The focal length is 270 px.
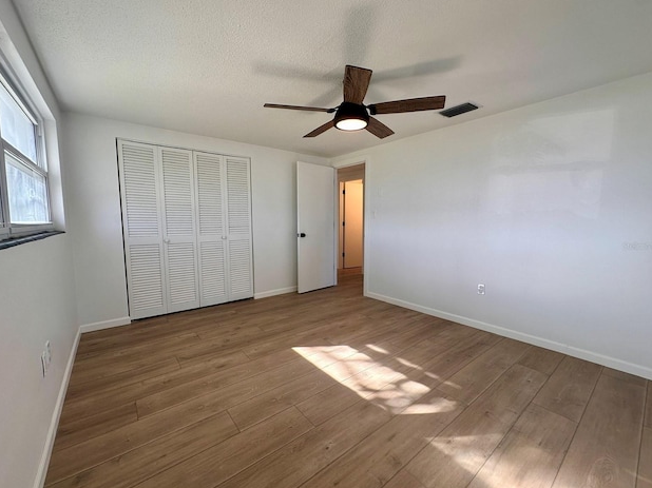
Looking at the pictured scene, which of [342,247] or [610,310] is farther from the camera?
[342,247]

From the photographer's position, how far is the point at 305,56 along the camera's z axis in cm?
180

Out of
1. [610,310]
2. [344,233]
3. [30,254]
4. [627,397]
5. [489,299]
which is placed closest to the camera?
[30,254]

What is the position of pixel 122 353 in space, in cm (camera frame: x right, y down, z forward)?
(-186, 100, 242)

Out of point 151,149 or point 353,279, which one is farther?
point 353,279

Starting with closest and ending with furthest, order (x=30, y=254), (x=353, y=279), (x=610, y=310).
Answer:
(x=30, y=254)
(x=610, y=310)
(x=353, y=279)

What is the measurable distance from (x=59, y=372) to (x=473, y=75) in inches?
143

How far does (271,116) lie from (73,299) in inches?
106

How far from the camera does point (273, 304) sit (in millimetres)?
3881

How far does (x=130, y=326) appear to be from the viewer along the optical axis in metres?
3.06

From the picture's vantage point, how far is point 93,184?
9.35 feet

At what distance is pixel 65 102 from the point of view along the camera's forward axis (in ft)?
8.13

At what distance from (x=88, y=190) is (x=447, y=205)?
402 centimetres

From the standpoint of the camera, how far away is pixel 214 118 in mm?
2885

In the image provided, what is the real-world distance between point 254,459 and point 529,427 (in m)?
1.59

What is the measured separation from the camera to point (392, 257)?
12.8 feet

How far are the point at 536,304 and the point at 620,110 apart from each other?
1740 millimetres

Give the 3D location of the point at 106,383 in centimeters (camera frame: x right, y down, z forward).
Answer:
(-165, 104, 199)

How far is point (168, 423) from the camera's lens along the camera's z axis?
1.60 meters

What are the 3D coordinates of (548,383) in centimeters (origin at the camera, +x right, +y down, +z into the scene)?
(168, 105, 202)

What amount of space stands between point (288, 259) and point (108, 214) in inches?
95.4

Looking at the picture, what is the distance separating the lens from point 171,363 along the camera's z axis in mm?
2274

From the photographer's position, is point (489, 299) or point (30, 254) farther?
point (489, 299)
